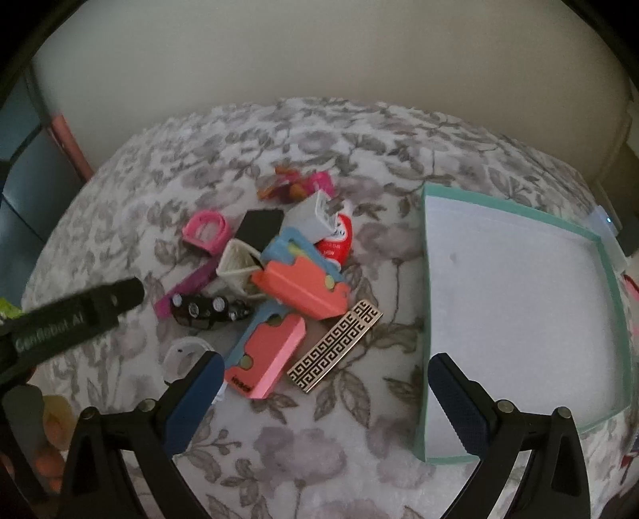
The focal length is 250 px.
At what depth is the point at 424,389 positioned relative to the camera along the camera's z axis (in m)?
0.15

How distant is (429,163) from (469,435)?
0.30 metres

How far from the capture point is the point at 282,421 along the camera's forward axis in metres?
0.15

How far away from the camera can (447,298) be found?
0.597ft

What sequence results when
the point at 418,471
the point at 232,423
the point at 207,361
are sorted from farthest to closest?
the point at 232,423 > the point at 418,471 > the point at 207,361

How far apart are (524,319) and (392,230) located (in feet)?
0.50

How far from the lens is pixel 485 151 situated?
11.03 inches

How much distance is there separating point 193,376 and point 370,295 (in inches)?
5.73

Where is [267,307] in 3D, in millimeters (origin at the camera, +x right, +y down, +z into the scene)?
(-41, 19, 177)

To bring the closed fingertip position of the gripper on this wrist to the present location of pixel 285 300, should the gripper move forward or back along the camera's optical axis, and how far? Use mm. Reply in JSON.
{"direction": "forward", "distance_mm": 27}

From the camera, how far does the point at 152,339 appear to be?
7.45 inches

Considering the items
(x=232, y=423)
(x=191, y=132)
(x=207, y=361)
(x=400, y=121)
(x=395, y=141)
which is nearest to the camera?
(x=207, y=361)

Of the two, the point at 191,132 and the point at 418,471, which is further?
the point at 191,132

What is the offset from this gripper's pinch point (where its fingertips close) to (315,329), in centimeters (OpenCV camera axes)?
(-0.7, 0.0, 5.4)

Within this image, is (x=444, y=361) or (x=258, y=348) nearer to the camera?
(x=444, y=361)

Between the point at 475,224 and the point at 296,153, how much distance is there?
234 mm

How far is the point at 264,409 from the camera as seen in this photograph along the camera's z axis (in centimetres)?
15.8

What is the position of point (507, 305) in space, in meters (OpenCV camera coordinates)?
(0.161, 0.020, 0.171)

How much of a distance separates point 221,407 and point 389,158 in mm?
321

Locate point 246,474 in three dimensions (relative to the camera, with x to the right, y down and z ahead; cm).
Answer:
(-5.7, 14.2, 13.3)

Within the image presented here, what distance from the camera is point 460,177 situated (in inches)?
9.87

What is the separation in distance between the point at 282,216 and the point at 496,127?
48.0 cm

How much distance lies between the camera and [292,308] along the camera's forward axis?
0.17 m

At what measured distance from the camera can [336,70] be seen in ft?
1.18

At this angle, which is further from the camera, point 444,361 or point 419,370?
point 419,370

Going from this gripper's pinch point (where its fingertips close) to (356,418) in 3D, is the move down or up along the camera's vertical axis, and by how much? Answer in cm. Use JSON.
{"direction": "down", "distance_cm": 5.8}

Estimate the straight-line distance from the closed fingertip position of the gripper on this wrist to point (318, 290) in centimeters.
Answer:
4.6
